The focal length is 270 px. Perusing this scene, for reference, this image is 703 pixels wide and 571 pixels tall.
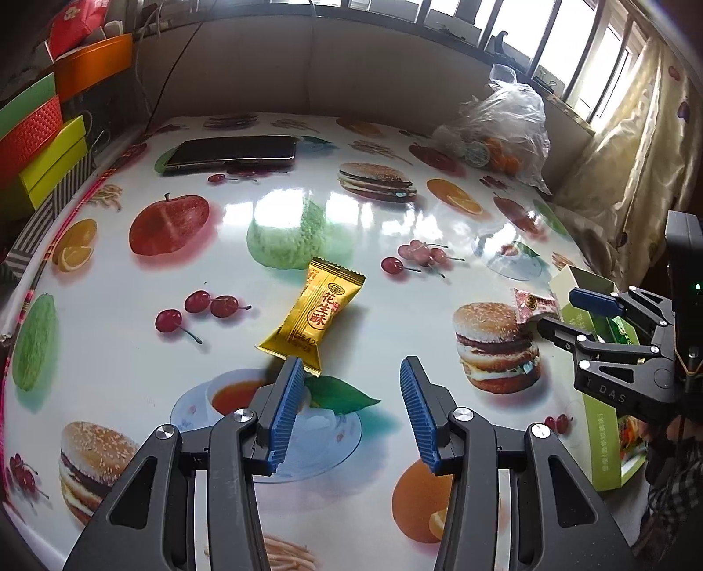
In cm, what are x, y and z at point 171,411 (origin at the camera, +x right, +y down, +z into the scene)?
(-10.3, 6.7, 12.1)

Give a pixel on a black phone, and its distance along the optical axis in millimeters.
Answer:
[233, 152], 265 millimeters

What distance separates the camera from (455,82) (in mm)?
375

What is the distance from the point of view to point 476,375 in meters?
0.173

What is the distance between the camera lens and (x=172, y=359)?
138 mm

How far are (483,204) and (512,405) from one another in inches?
10.49

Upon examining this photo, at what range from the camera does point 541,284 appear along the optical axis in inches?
9.91

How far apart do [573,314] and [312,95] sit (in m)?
0.516

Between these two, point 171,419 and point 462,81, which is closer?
point 171,419

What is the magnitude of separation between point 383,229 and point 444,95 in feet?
1.295

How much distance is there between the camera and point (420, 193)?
11.57 inches

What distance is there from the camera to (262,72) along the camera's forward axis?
0.335 metres

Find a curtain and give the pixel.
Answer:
[637, 154]

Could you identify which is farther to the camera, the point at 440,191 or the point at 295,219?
the point at 440,191

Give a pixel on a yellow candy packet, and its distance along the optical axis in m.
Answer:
(314, 314), 0.156 m

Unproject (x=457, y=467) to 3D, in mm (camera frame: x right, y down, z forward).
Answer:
(32, 51, 63)

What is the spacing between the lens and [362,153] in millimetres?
329

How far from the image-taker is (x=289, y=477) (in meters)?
0.117

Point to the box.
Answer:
[611,453]

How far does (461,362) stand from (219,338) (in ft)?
0.539

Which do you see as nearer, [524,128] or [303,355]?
[303,355]
